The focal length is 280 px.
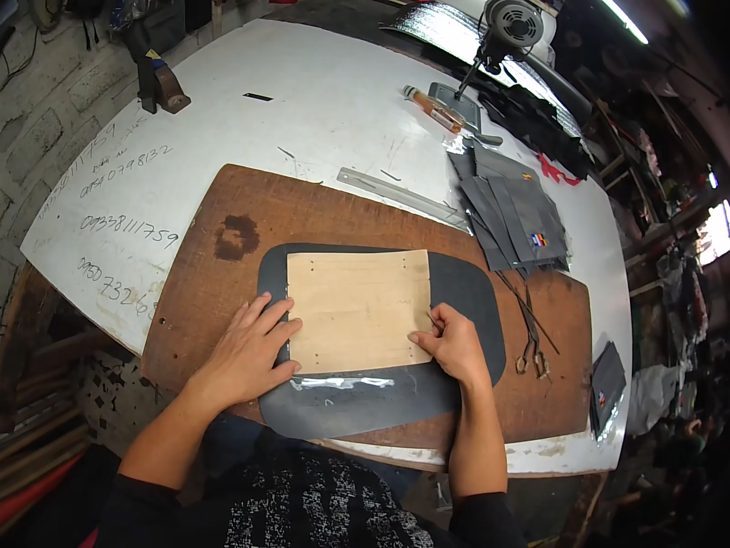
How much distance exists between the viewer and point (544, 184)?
73.1cm

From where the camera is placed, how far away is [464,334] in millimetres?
363

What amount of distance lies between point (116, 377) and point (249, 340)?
1197 mm

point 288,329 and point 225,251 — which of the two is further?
point 225,251

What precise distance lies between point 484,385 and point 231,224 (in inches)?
17.79

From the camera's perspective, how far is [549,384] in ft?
1.529

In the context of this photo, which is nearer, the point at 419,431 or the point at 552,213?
the point at 419,431

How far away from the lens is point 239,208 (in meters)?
0.425

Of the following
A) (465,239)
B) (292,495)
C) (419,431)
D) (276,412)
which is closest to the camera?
(292,495)

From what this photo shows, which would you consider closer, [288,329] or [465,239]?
[288,329]

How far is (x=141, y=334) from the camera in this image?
32.4 cm

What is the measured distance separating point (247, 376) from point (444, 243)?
15.68 inches

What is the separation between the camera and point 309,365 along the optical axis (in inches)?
14.57

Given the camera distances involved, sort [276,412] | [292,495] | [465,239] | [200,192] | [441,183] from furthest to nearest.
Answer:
[441,183], [465,239], [200,192], [276,412], [292,495]

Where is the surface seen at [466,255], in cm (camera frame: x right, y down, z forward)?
(19.3, -3.5, 51.0)

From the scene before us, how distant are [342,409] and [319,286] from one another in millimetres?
181

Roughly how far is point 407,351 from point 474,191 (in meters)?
0.379

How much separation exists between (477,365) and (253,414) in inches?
12.29

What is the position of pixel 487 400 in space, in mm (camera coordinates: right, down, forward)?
(174, 172, 335)

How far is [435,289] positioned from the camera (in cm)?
47.3

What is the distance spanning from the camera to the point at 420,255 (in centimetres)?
43.1

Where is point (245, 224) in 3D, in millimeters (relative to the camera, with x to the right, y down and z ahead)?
(-191, -80, 418)

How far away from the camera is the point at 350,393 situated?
369mm
